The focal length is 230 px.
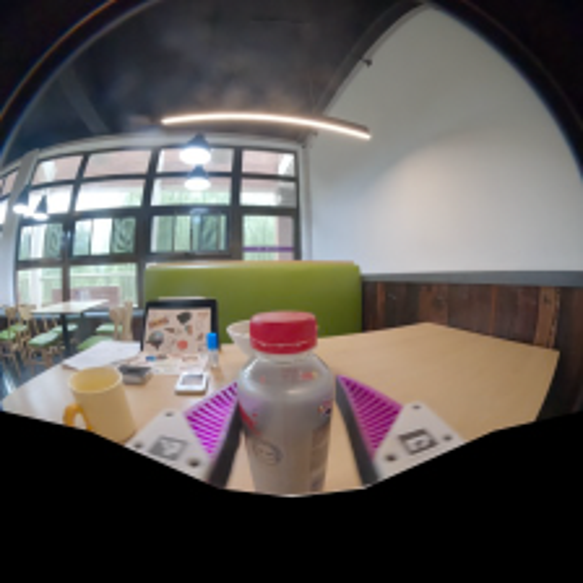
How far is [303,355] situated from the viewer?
124 mm

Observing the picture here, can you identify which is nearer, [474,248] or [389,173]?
[474,248]

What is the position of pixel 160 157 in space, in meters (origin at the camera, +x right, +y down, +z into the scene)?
(-1.890, -1.888, 2.388)

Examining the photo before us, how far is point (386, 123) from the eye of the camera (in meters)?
1.136

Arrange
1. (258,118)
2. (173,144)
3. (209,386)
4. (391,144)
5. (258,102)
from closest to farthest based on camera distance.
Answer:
(209,386), (258,118), (391,144), (258,102), (173,144)

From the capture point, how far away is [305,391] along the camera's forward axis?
0.369ft

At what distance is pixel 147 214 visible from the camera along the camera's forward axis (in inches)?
95.19

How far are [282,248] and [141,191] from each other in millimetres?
2185

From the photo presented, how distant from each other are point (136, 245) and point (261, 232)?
1.727m

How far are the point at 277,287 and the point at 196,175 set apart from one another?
1774 millimetres

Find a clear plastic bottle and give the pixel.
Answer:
(287, 412)

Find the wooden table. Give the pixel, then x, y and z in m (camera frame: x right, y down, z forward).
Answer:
[469, 373], at (0.380, 0.179, 0.347)

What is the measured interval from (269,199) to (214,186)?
0.800 m

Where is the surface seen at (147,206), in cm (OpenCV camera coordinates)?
(-193.4, -110.4, 240.4)

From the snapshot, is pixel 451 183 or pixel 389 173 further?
pixel 389 173

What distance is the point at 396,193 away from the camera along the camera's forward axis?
46.87 inches

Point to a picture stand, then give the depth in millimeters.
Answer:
(178, 329), 608 millimeters

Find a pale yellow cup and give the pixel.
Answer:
(100, 399)

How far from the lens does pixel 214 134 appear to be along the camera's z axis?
2.557 metres

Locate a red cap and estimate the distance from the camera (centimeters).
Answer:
(284, 331), 11.8 centimeters

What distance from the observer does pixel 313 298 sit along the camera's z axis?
4.429 ft

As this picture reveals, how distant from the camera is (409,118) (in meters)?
0.913
